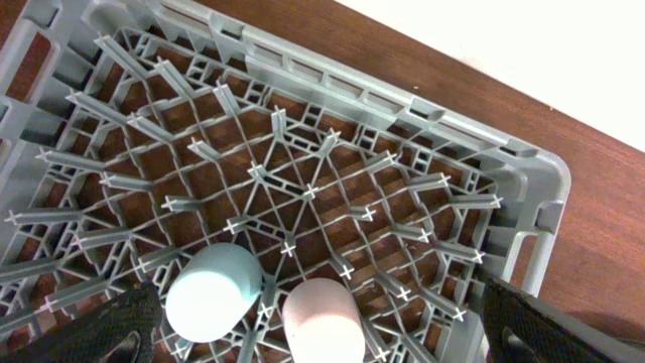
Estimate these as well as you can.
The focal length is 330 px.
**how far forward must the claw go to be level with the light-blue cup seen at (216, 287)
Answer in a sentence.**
The axial distance from the jaws to the light-blue cup seen at (216, 287) is 11.8 centimetres.

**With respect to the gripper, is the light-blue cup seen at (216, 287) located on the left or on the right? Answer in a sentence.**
For alignment with the light-blue cup seen at (216, 287), the direction of travel is left.

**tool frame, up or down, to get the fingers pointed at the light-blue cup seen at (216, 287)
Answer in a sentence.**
In the gripper's own frame, pointing straight at the light-blue cup seen at (216, 287) requires the gripper to move down.

